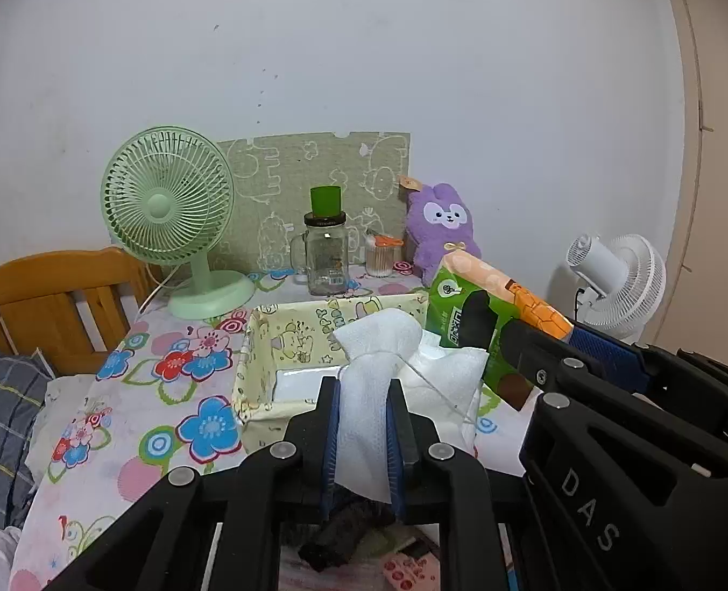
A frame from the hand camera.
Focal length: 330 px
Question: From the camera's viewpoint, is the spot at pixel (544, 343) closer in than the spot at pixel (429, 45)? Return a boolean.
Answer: true

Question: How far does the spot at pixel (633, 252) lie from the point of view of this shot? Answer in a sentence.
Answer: I'd estimate 623 mm.

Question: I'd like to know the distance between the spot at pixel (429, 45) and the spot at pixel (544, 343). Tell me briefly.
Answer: Close to 681 mm.

